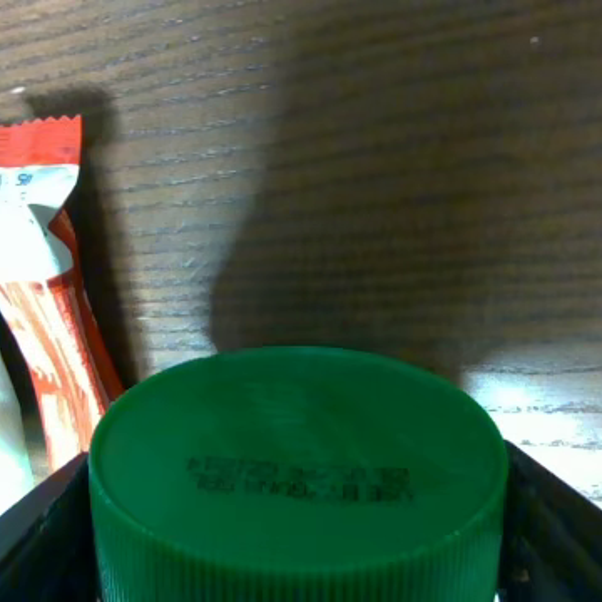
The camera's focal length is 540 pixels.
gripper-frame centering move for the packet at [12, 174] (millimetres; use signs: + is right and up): (-54, 49)
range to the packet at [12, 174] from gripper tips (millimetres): 81
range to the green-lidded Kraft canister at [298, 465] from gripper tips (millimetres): 20
